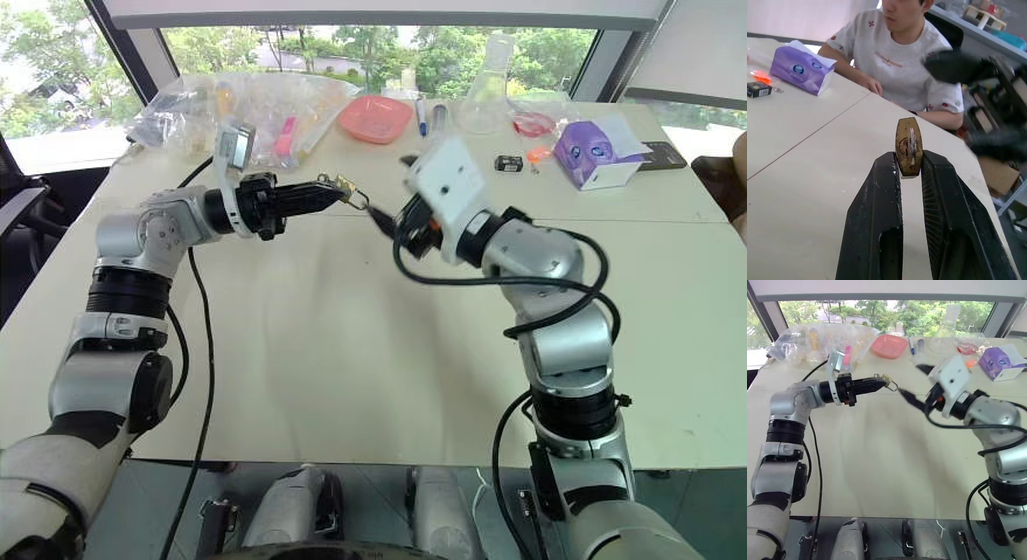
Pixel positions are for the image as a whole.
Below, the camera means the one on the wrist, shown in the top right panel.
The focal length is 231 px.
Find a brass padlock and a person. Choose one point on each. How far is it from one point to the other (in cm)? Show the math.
Brass padlock: pixel (907, 146), depth: about 9.7 cm
Person: pixel (895, 47), depth: about 90.2 cm
Offset across the image: about 37.3 cm
Depth offset = 90.2 - 9.7 = 80.5 cm
Distance = sqrt(offset across the image^2 + depth offset^2) = sqrt(37.3^2 + 80.5^2) = 88.7 cm
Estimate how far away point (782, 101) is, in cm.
44.7
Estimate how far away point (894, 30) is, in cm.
85.4
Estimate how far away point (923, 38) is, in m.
0.883
